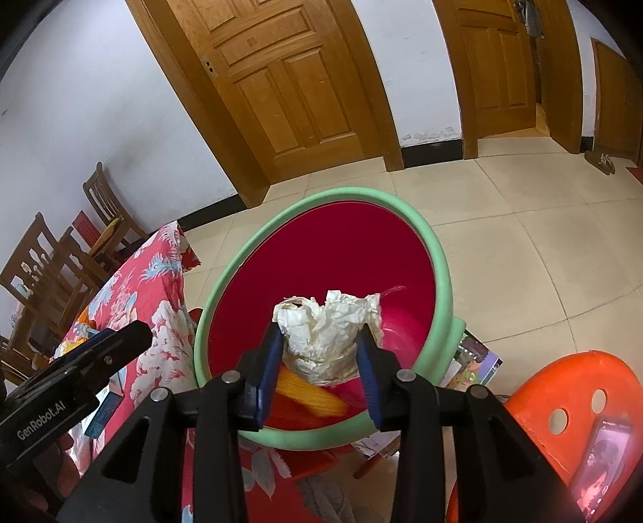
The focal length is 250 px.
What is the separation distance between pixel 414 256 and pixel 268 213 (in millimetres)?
1272

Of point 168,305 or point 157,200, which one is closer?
point 168,305

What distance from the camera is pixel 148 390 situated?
167 mm

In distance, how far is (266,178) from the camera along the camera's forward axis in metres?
1.58

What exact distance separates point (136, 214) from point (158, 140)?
768 mm

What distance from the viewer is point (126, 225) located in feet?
4.69

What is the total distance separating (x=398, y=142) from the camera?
1.08 meters

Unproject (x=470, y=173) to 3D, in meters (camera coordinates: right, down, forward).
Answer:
(0.758, -0.469, 1.010)

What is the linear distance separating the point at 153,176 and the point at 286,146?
0.95 m

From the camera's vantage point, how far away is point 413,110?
0.95 meters

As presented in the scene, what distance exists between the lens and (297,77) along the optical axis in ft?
3.44

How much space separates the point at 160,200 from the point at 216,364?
1.79 m

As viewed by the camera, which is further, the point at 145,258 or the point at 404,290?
the point at 145,258

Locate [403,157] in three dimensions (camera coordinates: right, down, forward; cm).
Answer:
(43.8, -57.0, 115.3)

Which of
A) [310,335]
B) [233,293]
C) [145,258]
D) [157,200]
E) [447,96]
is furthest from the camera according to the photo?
[157,200]

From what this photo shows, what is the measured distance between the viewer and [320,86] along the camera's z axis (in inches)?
42.48

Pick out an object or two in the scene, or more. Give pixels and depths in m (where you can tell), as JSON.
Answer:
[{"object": "phone", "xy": [603, 463]}, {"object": "yellow foam net", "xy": [314, 392]}, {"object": "crumpled white paper ball", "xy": [326, 334], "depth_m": 0.113}, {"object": "orange plastic stool", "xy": [563, 402]}]

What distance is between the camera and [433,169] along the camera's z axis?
1119mm
